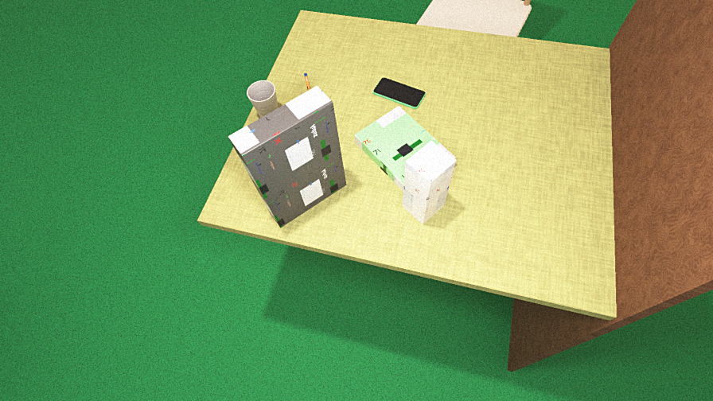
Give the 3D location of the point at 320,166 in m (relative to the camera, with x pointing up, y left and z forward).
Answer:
(0.074, 0.079, 0.902)

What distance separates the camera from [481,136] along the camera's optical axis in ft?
3.55

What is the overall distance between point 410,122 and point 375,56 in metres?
0.30

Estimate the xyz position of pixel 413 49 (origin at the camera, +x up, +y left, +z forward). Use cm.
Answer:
(46.0, -17.3, 125.2)

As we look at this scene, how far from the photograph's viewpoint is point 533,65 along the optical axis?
3.907 feet

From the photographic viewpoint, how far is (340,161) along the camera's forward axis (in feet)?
3.08

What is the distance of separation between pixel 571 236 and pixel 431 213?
0.32 meters

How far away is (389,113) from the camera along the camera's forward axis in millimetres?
1096

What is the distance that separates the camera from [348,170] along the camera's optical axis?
1.06m

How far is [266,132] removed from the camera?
2.441 ft

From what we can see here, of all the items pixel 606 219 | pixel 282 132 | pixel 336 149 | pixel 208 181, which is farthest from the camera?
pixel 208 181

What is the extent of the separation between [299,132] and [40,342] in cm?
175.3

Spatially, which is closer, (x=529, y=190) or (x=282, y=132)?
(x=282, y=132)

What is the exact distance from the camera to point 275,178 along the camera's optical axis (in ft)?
2.73

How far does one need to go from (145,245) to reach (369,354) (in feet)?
3.84

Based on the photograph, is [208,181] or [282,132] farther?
[208,181]

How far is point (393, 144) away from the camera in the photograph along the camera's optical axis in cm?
104.6

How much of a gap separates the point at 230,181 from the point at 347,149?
0.32m

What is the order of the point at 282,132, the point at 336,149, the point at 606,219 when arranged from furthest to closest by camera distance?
the point at 606,219
the point at 336,149
the point at 282,132

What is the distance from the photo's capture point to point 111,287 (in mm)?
1861

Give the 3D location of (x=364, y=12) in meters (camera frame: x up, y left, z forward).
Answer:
(1.218, -0.049, 2.657)

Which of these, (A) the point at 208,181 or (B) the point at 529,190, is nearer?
(B) the point at 529,190

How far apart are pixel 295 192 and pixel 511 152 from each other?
0.56m
